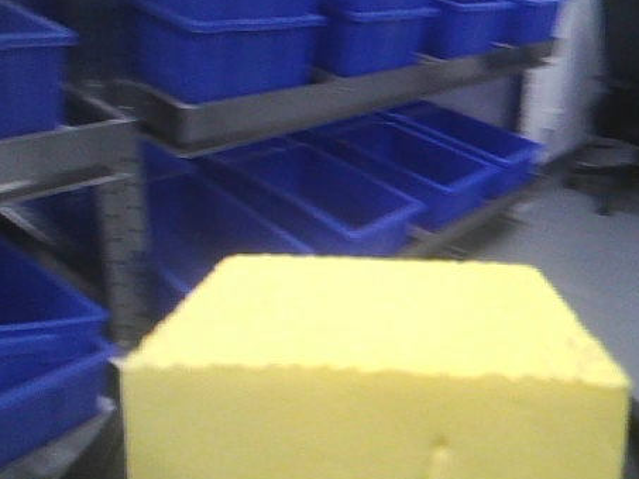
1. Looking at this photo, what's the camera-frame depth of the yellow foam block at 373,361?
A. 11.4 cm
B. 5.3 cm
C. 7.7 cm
C
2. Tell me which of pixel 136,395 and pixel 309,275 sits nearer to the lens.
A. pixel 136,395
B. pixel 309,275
A
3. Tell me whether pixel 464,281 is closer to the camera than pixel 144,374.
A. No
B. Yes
A
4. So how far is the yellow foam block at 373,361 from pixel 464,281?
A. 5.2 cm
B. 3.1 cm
B
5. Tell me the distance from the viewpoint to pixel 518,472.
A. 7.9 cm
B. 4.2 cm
A
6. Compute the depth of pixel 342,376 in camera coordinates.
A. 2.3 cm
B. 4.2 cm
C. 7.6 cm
C
